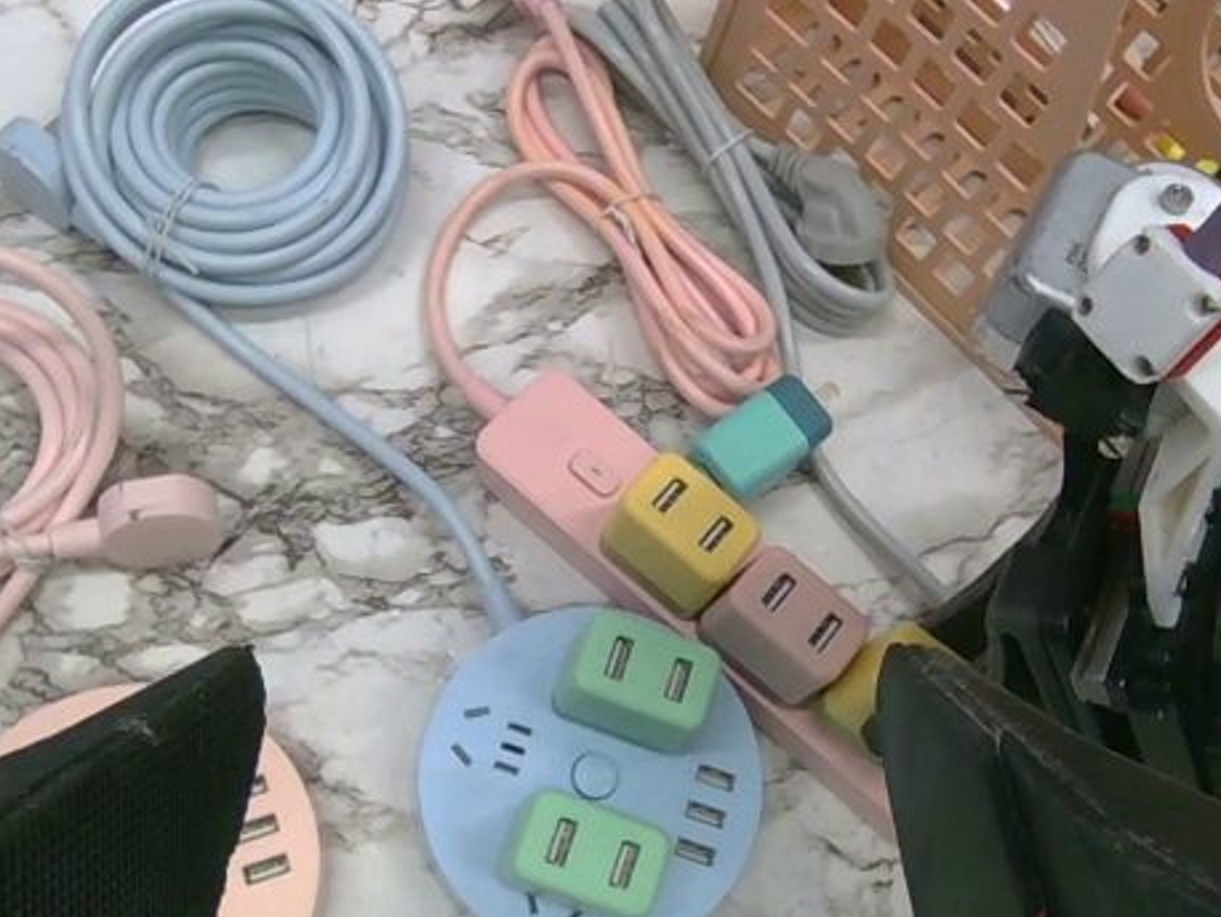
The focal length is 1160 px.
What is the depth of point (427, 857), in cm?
36.8
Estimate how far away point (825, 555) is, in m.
0.43
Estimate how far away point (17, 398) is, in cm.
38.9
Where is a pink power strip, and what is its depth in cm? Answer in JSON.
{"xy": [563, 451], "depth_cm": 39.1}
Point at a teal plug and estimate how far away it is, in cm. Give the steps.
Pixel: (643, 673)
Opposite edges: (571, 656), (709, 706)
Apparent span = √((709 − 571)² + (706 − 656)²) = 147 px
Actual span ≈ 4.1 cm
Distance = focal length × actual span / apparent span = 1160 × 4.1 / 147 = 32.4 cm
